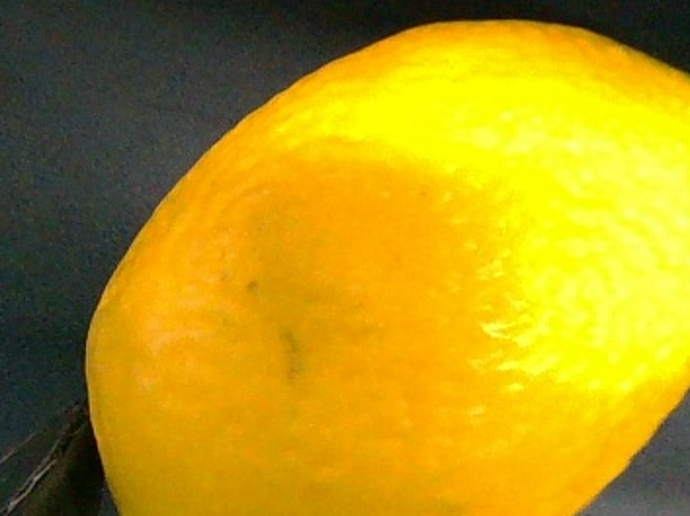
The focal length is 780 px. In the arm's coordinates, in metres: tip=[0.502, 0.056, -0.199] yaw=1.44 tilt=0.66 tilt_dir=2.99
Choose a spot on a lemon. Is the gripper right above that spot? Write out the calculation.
Lemon: pixel (413, 327)
Where the gripper would land: (415, 430)
Gap right in the image ≈ -0.004 m
Gap up in the image ≈ 0.013 m
Image right, in the arm's axes = (cos(yaw), sin(yaw)) = (cos(1.44), sin(1.44)) = (0.130, 0.991)
Image up, in the arm's axes = (-sin(yaw), cos(yaw)) = (-0.991, 0.130)
Move = gap right · image right + gap up · image up = -0.004 · (0.130, 0.991) + 0.013 · (-0.991, 0.130) = (-0.013, -0.002) m
Target = tip + move = (0.502, 0.056) + (-0.013, -0.002) = (0.489, 0.054) m
Length of the move = √((-0.013)² + (-0.002)²) = 0.013 m
Lined up (within 0.02 m)? 0.013 < 0.02, so yes
